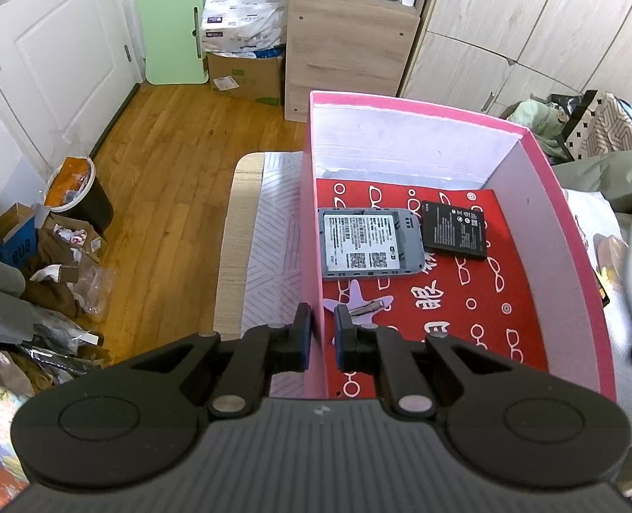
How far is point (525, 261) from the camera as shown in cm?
25.4

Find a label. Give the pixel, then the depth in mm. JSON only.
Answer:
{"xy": [370, 243], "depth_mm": 259}

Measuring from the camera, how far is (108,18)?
2.976 feet

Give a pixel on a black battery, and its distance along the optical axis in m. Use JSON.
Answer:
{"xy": [455, 230], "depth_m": 0.267}

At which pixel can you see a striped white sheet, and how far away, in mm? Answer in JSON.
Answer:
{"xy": [272, 239], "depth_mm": 271}

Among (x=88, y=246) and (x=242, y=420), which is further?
(x=88, y=246)

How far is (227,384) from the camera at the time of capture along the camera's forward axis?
6.7 cm

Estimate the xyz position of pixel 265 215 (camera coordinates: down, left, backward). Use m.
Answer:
(-0.037, 0.046, -0.281)

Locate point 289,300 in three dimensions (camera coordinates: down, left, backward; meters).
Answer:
(0.035, 0.021, -0.250)

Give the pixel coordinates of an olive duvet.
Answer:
[613, 179]

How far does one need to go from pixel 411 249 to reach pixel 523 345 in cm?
13.5

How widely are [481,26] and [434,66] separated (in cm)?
25.5

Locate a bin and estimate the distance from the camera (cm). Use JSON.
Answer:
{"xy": [77, 188], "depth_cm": 81.5}

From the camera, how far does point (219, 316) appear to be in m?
0.245

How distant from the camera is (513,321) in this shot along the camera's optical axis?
0.235 metres

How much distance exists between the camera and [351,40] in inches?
37.01

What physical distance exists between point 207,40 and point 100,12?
58.7 cm

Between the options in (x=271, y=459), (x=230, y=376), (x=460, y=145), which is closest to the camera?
(x=271, y=459)

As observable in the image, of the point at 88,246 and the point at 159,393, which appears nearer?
the point at 159,393

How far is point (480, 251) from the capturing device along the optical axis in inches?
10.19

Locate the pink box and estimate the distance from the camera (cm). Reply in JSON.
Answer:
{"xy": [400, 103], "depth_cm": 21.8}

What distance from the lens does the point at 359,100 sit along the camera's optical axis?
217 millimetres

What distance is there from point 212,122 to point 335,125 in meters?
1.264
